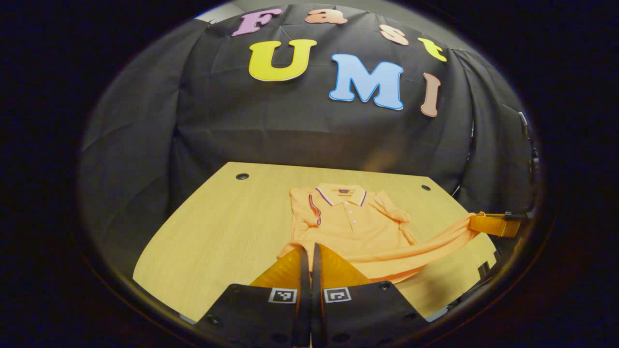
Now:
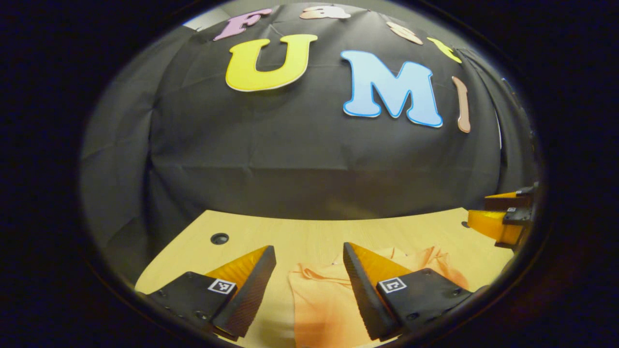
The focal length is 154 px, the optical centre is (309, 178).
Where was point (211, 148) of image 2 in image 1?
[237, 117]
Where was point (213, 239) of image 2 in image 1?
[237, 177]
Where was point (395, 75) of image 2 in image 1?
[370, 73]
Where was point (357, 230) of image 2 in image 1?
[335, 175]
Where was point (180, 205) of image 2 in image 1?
[202, 161]
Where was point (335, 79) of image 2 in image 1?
[326, 74]
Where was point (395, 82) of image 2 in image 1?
[368, 78]
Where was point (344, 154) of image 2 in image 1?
[327, 123]
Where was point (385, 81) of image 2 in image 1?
[361, 77]
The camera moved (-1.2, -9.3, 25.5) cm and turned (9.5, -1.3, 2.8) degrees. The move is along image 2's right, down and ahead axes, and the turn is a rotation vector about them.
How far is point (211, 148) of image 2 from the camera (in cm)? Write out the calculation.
Same point in image 1: (237, 117)
Lens distortion: too large to triangulate
Estimated depth: about 45.5 cm
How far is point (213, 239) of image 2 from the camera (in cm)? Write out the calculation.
Same point in image 1: (237, 177)
Lens distortion: too large to triangulate
Estimated depth: about 33.3 cm
